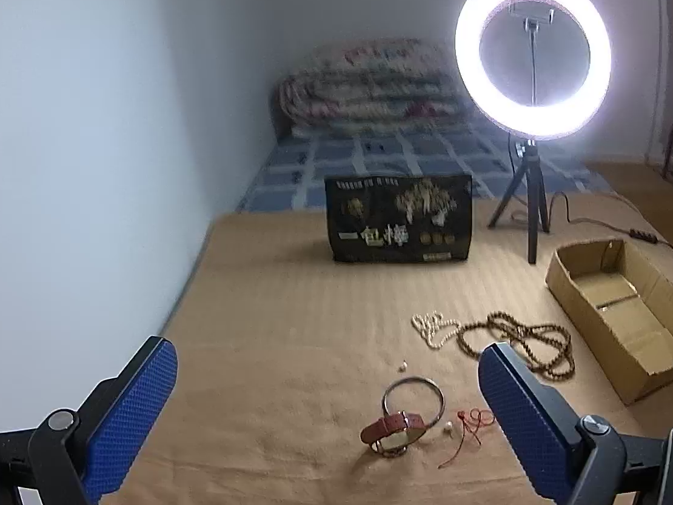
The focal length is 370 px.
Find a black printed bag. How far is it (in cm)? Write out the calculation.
Pixel: (398, 220)
Opposite edges: (326, 220), (471, 218)
Apparent size = √((471 - 326)² + (220 - 218)²) = 145 px
Actual size ≈ 23.4 cm
Depth = focal length · actual size / apparent size = 370 · 23.4 / 145 = 59.7 cm
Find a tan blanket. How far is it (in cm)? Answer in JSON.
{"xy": [274, 341], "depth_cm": 48.8}
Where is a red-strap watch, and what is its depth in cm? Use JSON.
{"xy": [391, 427], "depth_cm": 30.9}
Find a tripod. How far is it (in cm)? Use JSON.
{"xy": [532, 54], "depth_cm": 45.2}
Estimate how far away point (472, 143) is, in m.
1.134
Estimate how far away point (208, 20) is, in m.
0.720
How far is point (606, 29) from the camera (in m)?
0.376
